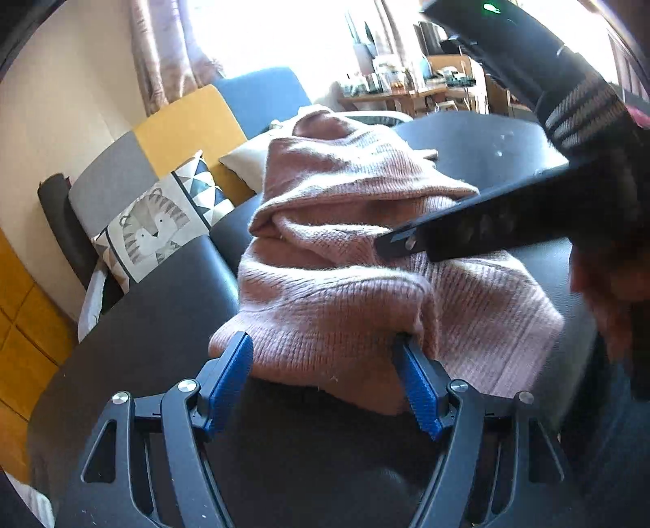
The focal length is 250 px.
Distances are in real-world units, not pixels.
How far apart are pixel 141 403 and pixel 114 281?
36.91 inches

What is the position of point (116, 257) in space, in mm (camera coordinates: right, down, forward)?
(-694, -44, 632)

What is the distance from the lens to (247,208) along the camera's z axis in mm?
476

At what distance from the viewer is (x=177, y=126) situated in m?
0.713

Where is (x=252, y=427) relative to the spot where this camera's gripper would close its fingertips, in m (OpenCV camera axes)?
(-0.059, 0.103, 0.050)

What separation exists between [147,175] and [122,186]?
111mm

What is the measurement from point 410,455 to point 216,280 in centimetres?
31.9

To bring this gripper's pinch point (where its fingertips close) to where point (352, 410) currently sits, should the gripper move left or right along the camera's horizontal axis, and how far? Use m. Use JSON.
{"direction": "right", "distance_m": 0.025}

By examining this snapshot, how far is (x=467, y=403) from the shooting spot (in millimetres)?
62

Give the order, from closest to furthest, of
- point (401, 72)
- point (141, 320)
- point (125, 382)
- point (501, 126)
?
point (125, 382) < point (141, 320) < point (501, 126) < point (401, 72)

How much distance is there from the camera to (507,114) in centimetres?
165.8

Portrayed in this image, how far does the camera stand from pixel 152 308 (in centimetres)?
34.0

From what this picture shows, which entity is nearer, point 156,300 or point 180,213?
point 156,300

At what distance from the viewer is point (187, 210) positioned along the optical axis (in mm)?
725

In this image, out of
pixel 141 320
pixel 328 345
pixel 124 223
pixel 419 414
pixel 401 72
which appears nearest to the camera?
pixel 419 414

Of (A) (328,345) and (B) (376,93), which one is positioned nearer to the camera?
(A) (328,345)

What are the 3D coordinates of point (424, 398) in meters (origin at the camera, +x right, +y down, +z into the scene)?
(0.037, 0.046, 0.074)

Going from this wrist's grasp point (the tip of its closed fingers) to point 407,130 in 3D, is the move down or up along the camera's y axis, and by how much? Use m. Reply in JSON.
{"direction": "up", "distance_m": 0.425}

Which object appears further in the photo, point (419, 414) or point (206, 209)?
point (206, 209)

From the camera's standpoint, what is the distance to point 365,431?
0.517ft

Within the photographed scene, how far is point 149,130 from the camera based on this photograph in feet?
2.180

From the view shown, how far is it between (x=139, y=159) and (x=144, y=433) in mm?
990

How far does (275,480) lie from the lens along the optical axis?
0.460ft

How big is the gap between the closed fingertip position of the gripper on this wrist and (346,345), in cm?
1.6

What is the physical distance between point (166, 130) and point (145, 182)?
21.7 cm

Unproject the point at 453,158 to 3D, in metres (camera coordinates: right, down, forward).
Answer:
(0.267, -0.226, 0.413)

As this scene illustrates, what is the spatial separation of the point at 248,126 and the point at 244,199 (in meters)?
0.311
